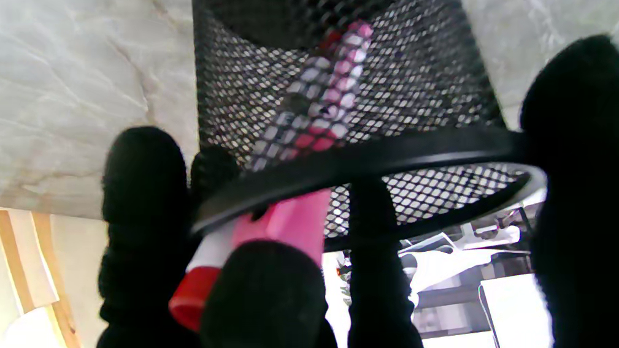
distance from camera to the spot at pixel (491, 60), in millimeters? About 196mm
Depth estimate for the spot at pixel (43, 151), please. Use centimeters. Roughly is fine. About 22cm
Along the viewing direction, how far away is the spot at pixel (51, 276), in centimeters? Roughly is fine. About 30cm
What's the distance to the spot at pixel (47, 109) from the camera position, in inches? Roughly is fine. About 7in
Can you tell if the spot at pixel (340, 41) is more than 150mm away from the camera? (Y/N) N
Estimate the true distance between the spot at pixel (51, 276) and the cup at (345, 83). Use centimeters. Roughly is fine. About 34cm
